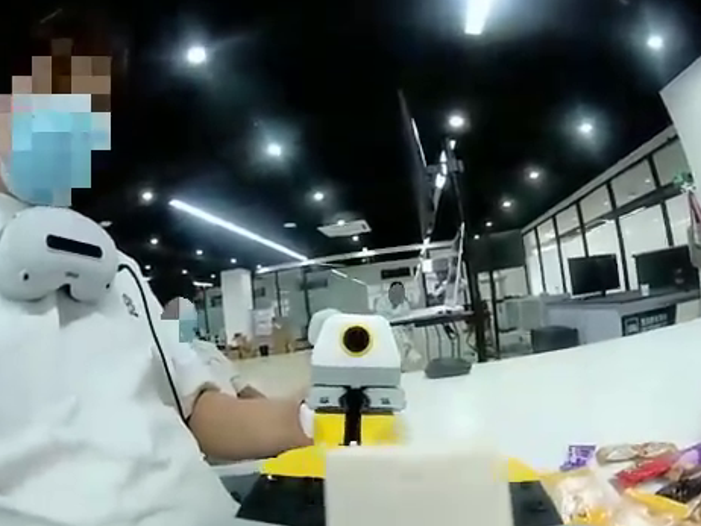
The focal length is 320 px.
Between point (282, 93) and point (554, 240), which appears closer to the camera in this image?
point (282, 93)

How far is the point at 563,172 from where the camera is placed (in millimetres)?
3602

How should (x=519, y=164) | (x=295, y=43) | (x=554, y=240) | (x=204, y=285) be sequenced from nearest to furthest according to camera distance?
(x=295, y=43) < (x=519, y=164) < (x=554, y=240) < (x=204, y=285)

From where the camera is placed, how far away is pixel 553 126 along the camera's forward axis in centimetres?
276.9

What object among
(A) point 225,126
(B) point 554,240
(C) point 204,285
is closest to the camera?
(A) point 225,126

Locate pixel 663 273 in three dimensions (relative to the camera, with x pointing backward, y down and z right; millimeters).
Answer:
(-1986, -30, 3004)

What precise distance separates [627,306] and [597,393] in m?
1.932

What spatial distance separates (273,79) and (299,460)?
2.840m

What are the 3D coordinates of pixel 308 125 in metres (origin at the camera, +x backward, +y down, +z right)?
(-2.969, -1.381, -0.443)

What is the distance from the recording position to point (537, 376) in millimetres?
473

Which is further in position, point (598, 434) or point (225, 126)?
point (225, 126)

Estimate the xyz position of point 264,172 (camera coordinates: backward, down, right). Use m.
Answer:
(-3.641, -1.102, -1.038)

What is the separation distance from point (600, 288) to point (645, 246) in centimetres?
150.2

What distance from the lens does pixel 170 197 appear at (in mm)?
3748

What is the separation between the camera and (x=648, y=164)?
8.036ft

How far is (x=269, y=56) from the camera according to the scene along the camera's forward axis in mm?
2067

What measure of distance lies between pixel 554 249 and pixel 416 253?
2464 millimetres

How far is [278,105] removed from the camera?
263.8cm

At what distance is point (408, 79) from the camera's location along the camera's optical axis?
7.894ft

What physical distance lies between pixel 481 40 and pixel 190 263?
5.538 metres

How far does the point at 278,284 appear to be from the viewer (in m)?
5.088

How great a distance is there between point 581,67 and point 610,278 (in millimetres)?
1983

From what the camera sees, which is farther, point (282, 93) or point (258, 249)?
point (258, 249)
